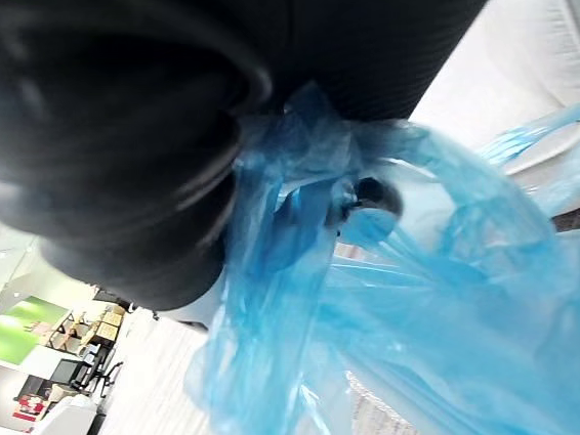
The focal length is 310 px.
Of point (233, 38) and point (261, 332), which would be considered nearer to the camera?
point (233, 38)

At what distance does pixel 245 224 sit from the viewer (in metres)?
0.09

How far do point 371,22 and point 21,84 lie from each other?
2.08 inches

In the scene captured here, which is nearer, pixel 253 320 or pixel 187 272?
pixel 187 272

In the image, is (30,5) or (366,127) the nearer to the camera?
(30,5)

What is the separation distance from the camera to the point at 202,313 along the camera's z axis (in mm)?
92

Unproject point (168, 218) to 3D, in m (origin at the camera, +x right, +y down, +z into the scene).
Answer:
(-0.023, 0.000, 0.058)

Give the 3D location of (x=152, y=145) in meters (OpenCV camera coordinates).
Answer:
(-0.022, -0.011, 0.049)

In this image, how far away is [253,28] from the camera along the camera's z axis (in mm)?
50

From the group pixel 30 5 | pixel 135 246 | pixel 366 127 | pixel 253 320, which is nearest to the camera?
pixel 30 5

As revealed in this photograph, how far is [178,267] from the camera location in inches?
2.73

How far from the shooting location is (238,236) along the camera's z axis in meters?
0.09

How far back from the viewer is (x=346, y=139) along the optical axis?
3.32 inches

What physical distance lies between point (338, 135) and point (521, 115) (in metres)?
0.40

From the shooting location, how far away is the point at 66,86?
40mm

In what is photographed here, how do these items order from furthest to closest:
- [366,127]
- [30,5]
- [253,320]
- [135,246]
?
[253,320], [366,127], [135,246], [30,5]

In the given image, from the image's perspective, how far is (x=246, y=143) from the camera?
0.258 feet

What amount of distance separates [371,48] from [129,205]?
5.2 centimetres

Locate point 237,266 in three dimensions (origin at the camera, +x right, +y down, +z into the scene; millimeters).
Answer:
(-17, 16, 96)

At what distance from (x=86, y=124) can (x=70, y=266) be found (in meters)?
0.03

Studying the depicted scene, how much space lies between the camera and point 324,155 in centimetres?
8.4

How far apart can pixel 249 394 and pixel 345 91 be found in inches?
4.77
